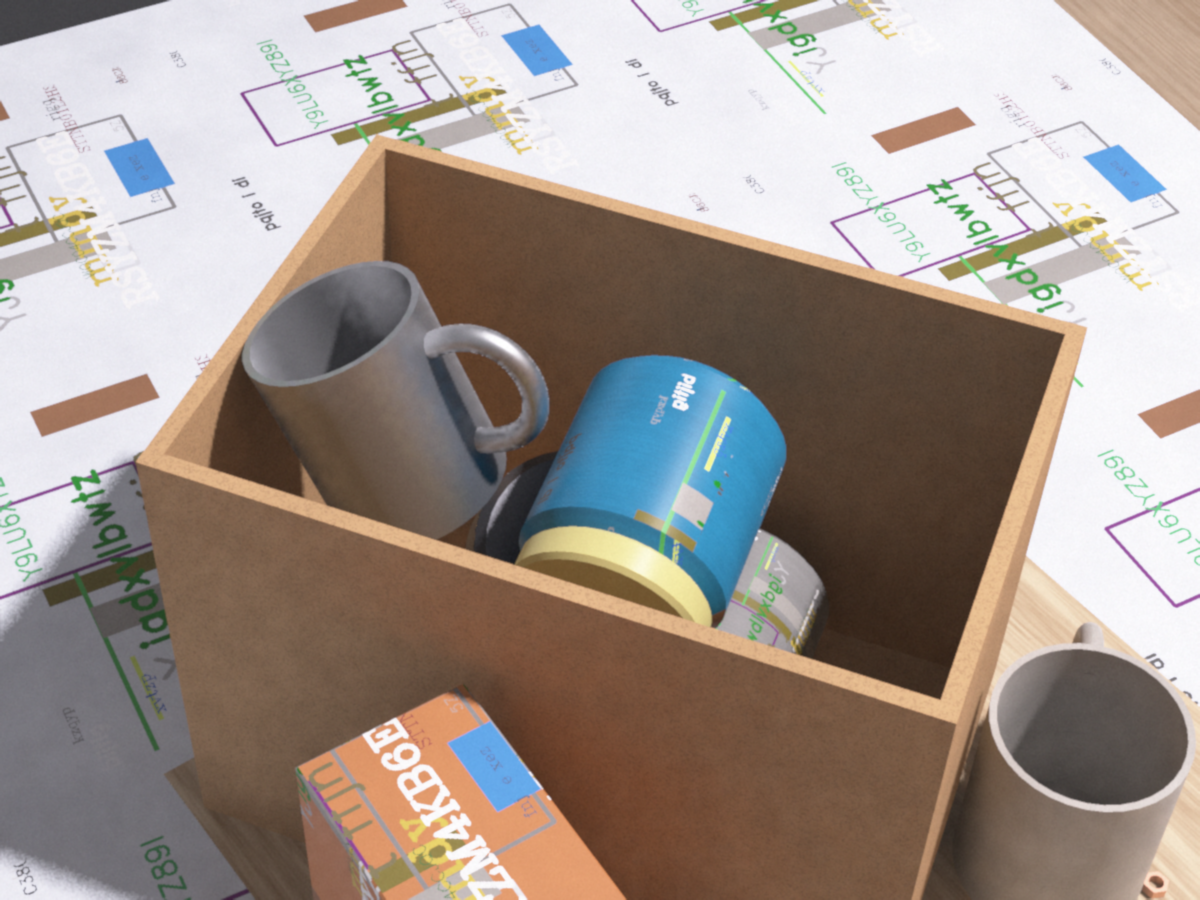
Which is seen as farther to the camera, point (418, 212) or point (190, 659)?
point (418, 212)

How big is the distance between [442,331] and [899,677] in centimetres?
31.3

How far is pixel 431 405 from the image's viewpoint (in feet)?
2.555

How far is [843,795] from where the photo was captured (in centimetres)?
73.4

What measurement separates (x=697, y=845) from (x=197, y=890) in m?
0.229

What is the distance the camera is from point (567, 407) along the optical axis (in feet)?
3.096

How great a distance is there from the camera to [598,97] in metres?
1.257

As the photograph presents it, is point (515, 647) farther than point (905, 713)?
Yes

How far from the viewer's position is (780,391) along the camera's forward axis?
0.887 meters

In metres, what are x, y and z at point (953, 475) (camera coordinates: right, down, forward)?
(0.147, 0.011, 0.884)

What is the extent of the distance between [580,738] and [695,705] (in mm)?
59

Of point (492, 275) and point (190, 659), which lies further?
point (492, 275)

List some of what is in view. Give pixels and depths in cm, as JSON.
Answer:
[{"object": "nut", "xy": [1157, 879], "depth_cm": 89.8}]

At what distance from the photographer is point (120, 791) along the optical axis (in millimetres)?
918

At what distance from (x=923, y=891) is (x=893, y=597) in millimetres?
135

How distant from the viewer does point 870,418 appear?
879 mm

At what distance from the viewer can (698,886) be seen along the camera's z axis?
0.810m

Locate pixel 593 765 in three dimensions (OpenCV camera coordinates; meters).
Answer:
(-0.002, 0.116, 0.779)
